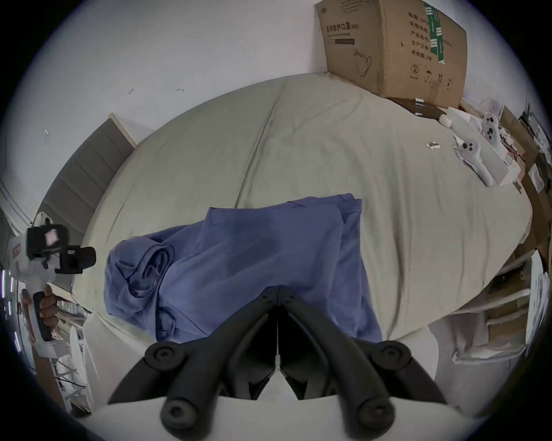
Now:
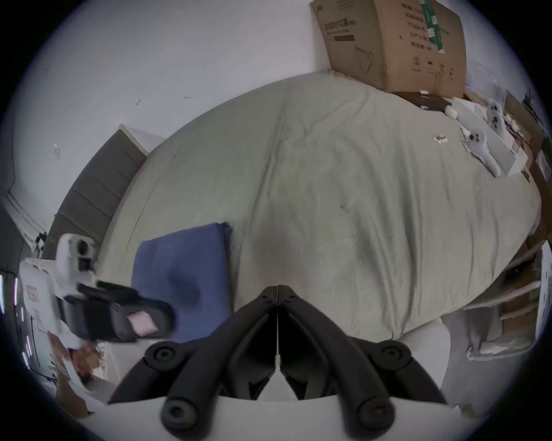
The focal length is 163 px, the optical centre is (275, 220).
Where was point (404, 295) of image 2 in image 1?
[390, 301]
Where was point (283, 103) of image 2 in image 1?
[275, 101]
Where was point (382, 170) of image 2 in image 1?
[371, 172]
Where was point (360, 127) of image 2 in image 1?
[351, 128]
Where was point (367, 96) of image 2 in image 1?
[361, 99]
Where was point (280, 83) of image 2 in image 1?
[274, 81]
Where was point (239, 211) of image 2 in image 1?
[221, 206]
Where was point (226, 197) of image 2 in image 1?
[208, 192]
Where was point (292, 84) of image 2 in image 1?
[286, 83]
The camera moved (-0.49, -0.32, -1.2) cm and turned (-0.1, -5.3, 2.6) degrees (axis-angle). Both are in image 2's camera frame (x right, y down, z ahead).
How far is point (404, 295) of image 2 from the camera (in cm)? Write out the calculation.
Match in image 1: (390, 301)
Lens distortion: too large to triangulate
Depth: about 13.3 cm
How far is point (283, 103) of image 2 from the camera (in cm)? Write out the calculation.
Match in image 1: (275, 101)
Lens distortion: too large to triangulate
Depth: about 48.3 cm
